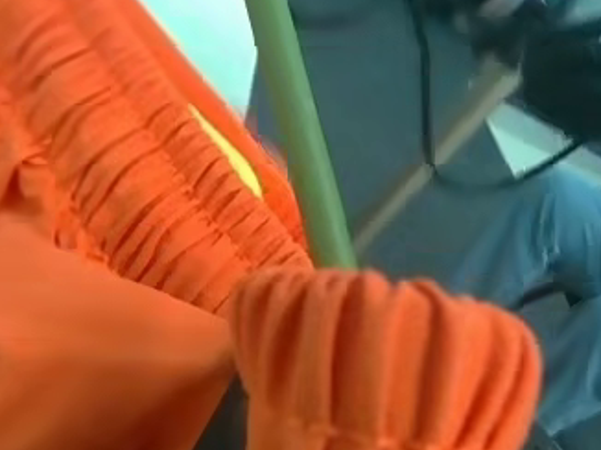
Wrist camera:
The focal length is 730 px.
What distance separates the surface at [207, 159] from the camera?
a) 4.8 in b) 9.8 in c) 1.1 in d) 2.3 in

a)

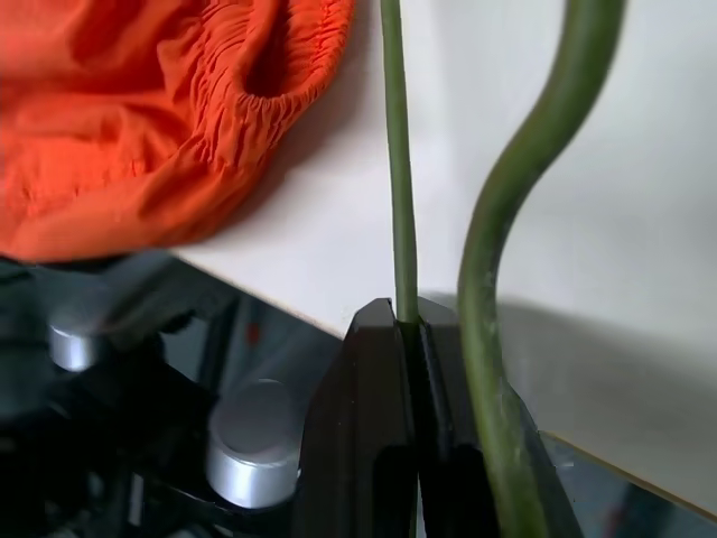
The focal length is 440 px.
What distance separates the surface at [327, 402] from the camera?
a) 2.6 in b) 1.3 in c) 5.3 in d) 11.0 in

a)

